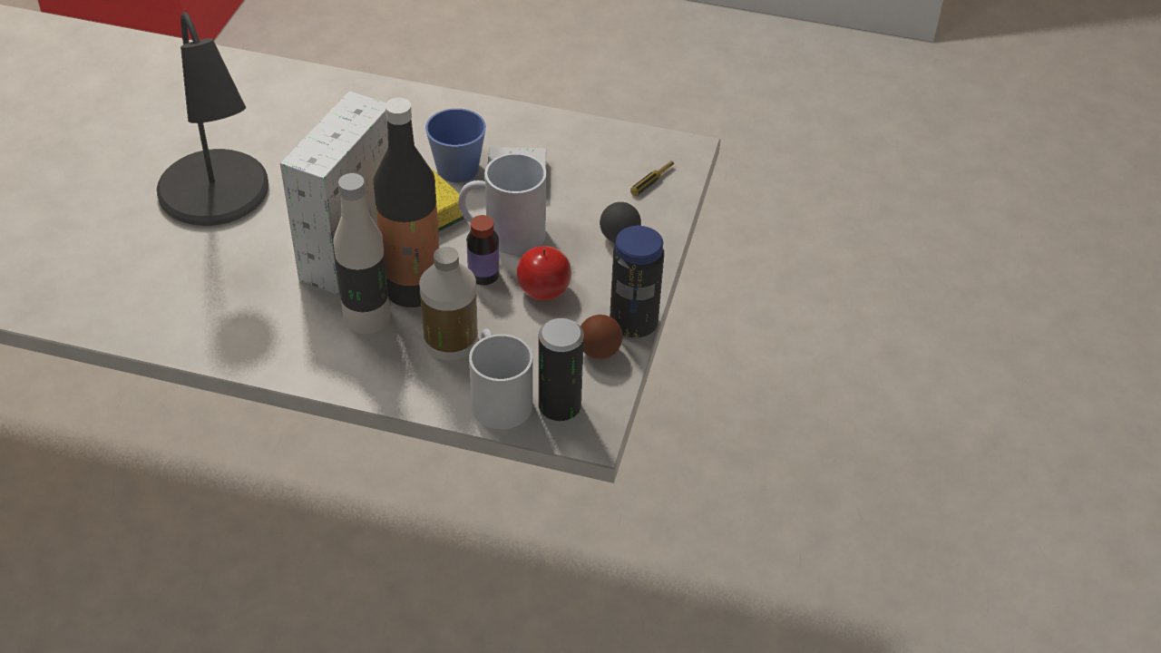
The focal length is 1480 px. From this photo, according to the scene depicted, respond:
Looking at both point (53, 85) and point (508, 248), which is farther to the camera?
point (53, 85)

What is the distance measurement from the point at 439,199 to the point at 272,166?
271 mm

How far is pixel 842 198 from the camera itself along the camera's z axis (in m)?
3.25

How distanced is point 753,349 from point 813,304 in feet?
0.61

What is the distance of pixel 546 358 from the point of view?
1.73m

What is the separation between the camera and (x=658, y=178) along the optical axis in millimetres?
2106

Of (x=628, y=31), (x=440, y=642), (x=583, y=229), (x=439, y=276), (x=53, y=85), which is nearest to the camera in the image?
(x=439, y=276)

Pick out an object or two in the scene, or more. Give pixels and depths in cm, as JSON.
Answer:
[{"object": "mug", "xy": [501, 394], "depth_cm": 174.6}]

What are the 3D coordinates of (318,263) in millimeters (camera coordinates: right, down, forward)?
(-339, -82, 1915)

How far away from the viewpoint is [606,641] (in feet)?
8.07

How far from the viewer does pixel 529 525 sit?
8.595 ft

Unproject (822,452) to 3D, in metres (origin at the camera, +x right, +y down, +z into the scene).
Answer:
(0.449, 0.233, 2.751)

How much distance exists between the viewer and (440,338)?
1.84m

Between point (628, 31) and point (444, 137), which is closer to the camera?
point (444, 137)

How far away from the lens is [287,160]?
181.6cm

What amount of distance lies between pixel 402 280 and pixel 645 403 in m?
1.01

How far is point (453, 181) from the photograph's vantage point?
210.2 centimetres

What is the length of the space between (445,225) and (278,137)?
1.048 ft
